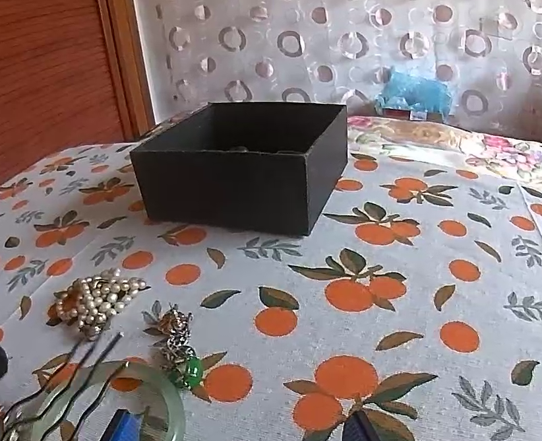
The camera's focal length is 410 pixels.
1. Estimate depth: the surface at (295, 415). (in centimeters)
About 15.1 cm from the camera.
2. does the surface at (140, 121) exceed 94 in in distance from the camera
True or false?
false
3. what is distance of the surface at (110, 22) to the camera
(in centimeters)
I'd say 124.0 cm.
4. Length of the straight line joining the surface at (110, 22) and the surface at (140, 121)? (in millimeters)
~416 mm
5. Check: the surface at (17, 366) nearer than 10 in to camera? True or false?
true
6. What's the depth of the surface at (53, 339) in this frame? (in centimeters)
That's 19.7 cm.
